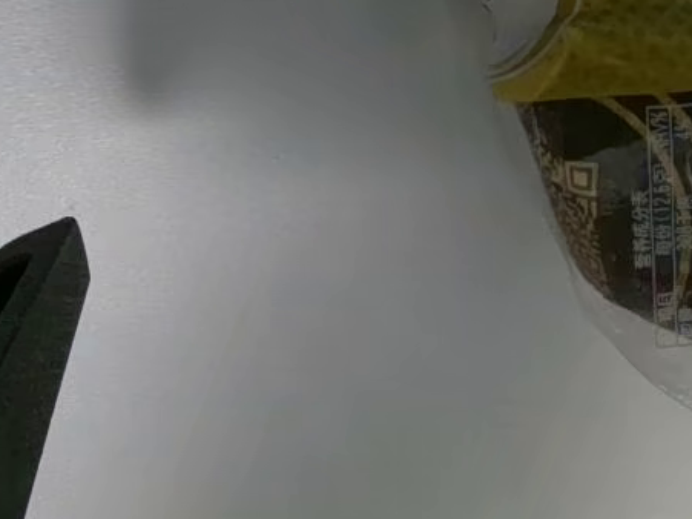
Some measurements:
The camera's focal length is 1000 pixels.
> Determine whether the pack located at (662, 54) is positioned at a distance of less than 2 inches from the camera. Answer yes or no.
No
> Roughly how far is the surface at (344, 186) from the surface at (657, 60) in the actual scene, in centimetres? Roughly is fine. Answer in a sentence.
The vector from the surface at (344, 186) to the surface at (657, 60) has a length of 6 centimetres.
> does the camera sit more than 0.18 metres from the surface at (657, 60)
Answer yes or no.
No
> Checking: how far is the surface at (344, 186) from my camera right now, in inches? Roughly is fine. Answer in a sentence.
From where the picture was taken, the surface at (344, 186) is about 6 inches away.
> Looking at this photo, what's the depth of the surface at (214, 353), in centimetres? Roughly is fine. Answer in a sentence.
The surface at (214, 353) is at a depth of 17 centimetres.
